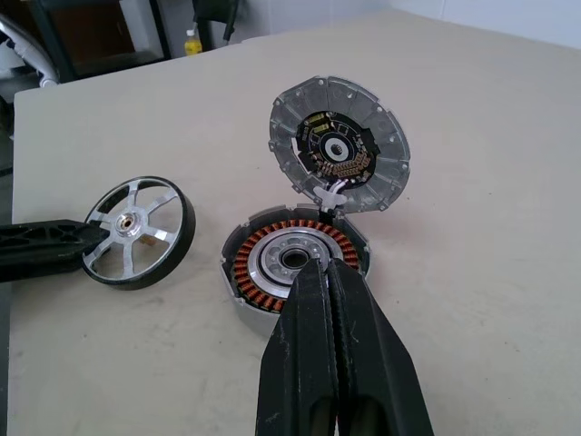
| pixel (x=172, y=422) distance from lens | 176 mm. |
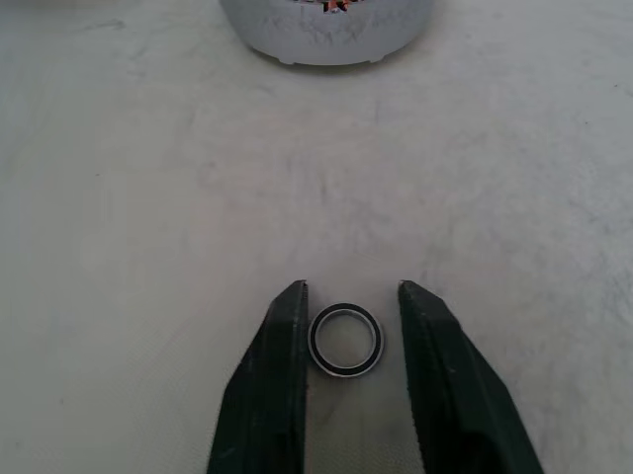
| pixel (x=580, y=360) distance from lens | 102 mm. |
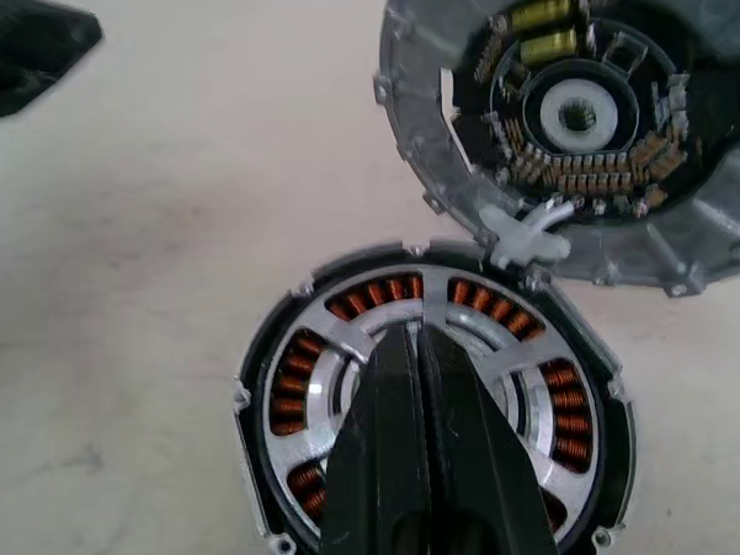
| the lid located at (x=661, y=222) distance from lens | 105 mm. |
